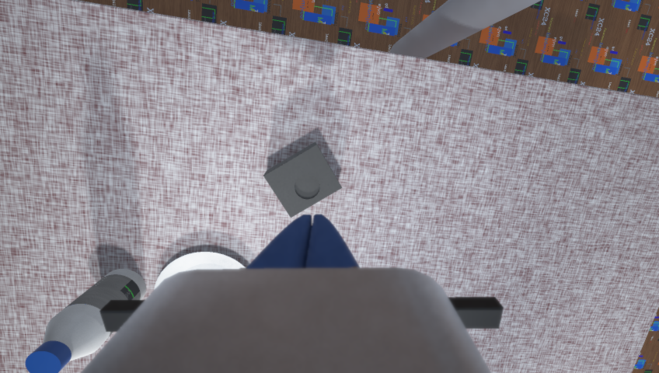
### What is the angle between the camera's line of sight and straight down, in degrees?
14°

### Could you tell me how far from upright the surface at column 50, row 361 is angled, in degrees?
90°

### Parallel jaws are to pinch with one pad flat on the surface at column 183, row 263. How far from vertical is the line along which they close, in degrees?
24°

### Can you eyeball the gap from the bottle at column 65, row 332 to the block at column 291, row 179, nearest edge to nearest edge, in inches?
8.8 inches

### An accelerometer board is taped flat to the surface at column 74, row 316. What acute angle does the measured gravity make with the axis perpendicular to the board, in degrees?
60°

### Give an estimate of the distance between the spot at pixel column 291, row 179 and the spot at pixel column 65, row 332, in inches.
10.7 inches

